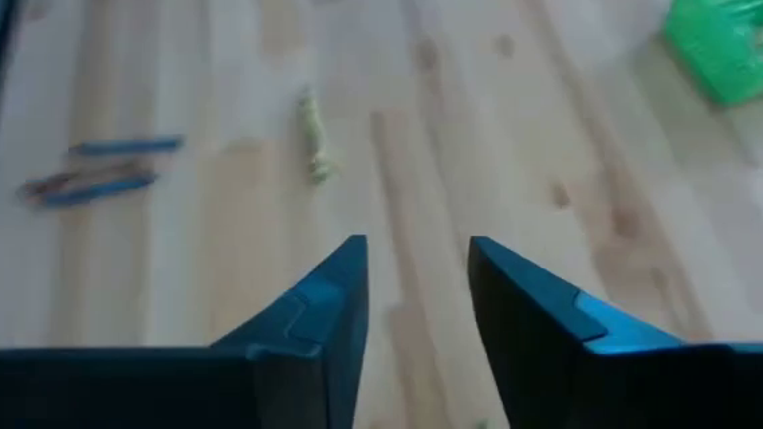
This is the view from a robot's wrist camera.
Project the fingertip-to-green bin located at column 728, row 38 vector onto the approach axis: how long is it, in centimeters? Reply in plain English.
The green bin is 22.9 cm ahead.
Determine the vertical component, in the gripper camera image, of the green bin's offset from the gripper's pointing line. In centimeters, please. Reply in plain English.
Target offset 4.6 cm up.
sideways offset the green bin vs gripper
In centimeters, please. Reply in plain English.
Should be 23.1 cm to the right.
